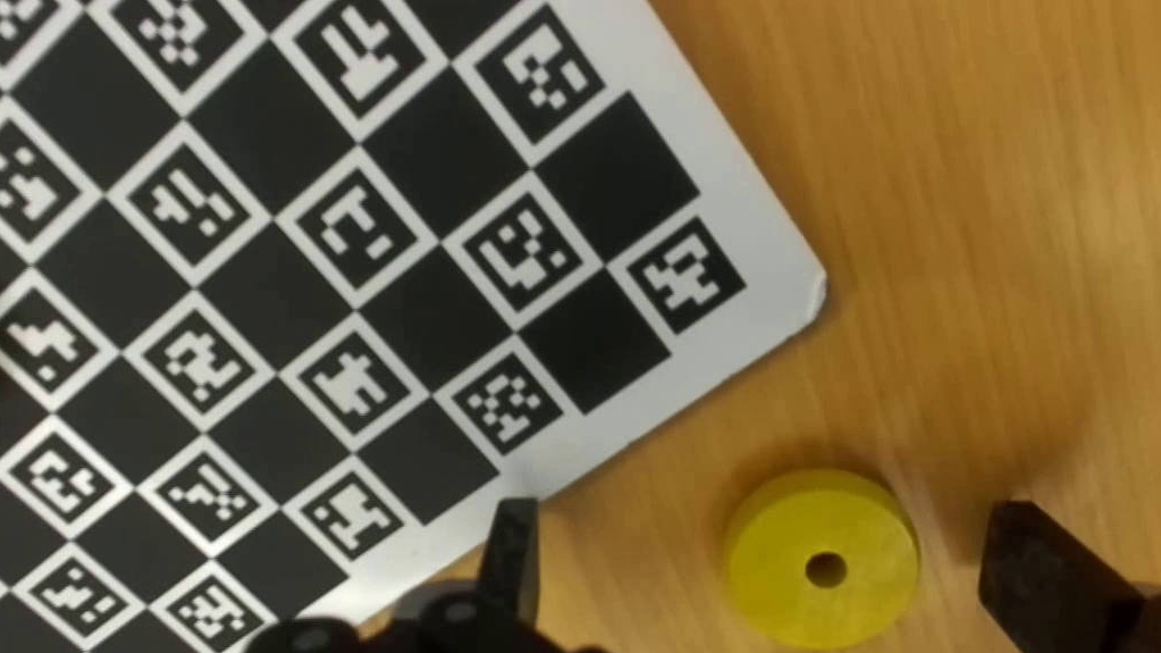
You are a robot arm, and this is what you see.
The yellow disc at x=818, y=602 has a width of 4 centimetres.
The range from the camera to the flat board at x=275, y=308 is 15 centimetres.
